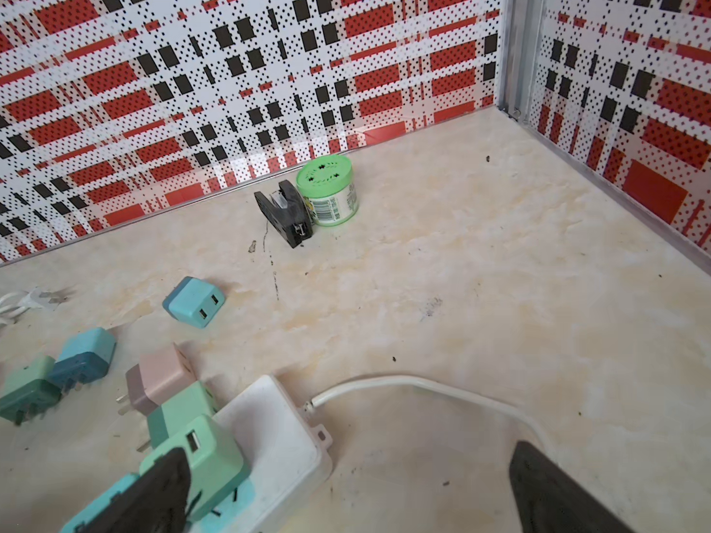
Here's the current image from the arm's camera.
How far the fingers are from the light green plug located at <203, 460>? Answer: Estimated at 4.3 inches.
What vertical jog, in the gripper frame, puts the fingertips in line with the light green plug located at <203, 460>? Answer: The gripper should go 2.6 inches down.
